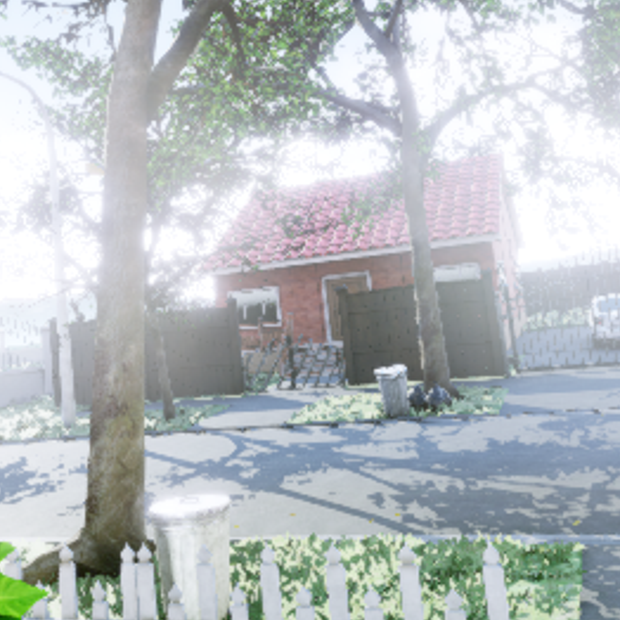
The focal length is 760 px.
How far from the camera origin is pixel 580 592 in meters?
6.36

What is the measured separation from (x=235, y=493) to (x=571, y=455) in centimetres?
475

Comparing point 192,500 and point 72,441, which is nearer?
point 192,500

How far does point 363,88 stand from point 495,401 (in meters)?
11.2

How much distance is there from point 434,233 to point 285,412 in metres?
9.39

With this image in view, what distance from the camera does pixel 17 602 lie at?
2.58 m

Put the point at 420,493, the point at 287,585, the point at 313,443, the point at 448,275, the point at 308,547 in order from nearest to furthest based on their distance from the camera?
the point at 287,585 → the point at 308,547 → the point at 420,493 → the point at 313,443 → the point at 448,275

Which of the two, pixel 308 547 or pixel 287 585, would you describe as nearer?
pixel 287 585

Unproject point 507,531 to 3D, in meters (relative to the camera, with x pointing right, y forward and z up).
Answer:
(2.07, 8.34, -2.23)

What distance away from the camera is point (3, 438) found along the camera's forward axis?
18955mm

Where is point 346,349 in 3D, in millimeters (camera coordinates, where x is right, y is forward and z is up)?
(975, 20113, -873)

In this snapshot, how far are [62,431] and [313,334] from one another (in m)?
9.98

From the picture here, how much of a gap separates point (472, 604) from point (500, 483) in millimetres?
3877

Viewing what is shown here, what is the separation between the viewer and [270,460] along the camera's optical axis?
13.1 metres

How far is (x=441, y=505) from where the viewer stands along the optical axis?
9.46 m

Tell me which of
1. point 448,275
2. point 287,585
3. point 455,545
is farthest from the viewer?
point 448,275

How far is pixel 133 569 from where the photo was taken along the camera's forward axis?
4463 millimetres

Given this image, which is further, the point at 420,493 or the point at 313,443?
the point at 313,443

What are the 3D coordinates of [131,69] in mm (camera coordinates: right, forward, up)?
(-1965, 8057, 2674)

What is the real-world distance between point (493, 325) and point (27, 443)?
448 inches

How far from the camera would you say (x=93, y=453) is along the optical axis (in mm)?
8118

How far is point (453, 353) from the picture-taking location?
1925 cm

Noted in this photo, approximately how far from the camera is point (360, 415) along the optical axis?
15952mm
